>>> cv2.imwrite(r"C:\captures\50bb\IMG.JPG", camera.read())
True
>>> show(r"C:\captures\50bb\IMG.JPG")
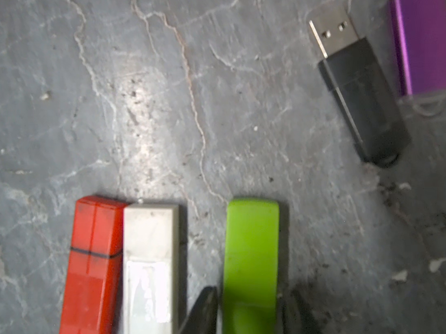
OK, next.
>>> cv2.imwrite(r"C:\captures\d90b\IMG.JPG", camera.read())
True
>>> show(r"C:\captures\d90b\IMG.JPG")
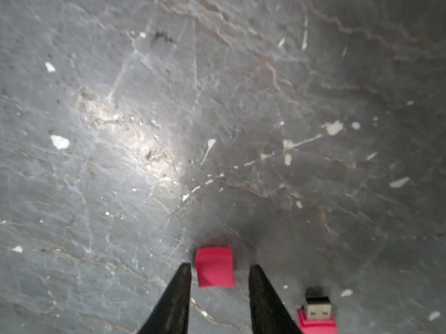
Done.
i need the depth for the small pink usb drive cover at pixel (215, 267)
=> 9.3 cm, roughly.
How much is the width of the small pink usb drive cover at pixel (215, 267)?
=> Looks like 1.9 cm.
